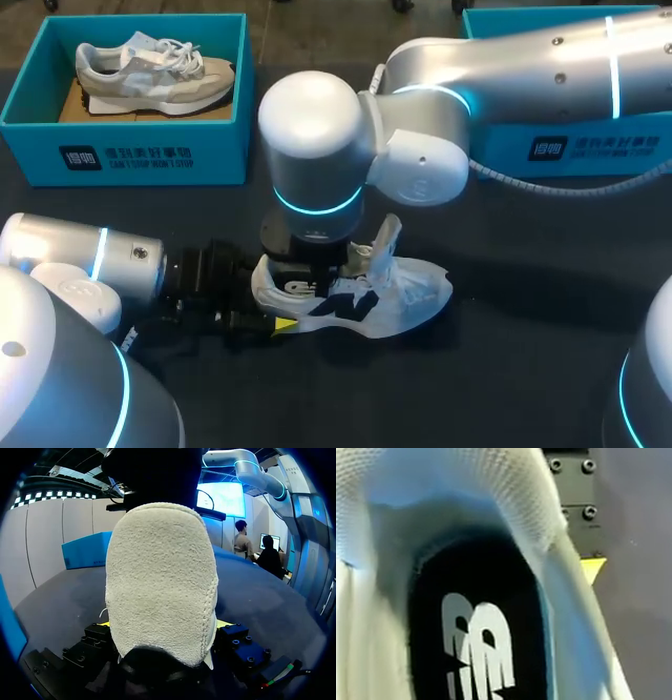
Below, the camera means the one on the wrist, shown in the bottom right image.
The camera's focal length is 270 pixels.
1. Let me know the depth of the surface at x=625, y=541. A rough figure will do. Tell me briefly.
7 inches or so.
2. I want the one farther from the camera, the surface at x=508, y=668 or the surface at x=628, y=624. Answer in a sentence.
The surface at x=628, y=624 lies farther out.
3. What's the camera's distance to the surface at x=473, y=606? A rough figure will do. Answer in a sentence.
I'd estimate 4 inches.
4. Give me the depth of the black insole seen at x=480, y=663. A rough figure will do. Answer in a sentence.
The black insole seen at x=480, y=663 sits about 4 inches away.
5. Is the surface at x=610, y=589 less than 8 inches from the camera? Reply YES or NO.
YES
